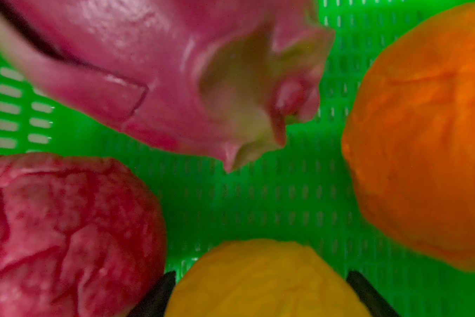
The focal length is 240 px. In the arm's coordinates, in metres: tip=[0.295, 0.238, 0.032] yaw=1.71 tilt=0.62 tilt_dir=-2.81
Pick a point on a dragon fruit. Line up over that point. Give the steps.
Dragon fruit: pixel (173, 37)
Spot straight below the gripper: (263, 284)
Error right in the image ≈ -0.010 m
Error up in the image ≈ 0.065 m
Image right, in the arm's axes = (cos(yaw), sin(yaw)) = (cos(1.71), sin(1.71)) = (-0.139, 0.990)
Image up, in the arm's axes = (-sin(yaw), cos(yaw)) = (-0.990, -0.139)
Move = error right × image right + error up × image up = -0.010 × (-0.139, 0.990) + 0.065 × (-0.990, -0.139) = (-0.063, -0.019) m
Goal = tip + move = (0.295, 0.238) + (-0.063, -0.019) = (0.232, 0.219) m
Distance to move = √((-0.063)² + (-0.019)²) = 0.066 m
Lined up before the move (within 0.02 m)? 0.066 ≥ 0.02, so no
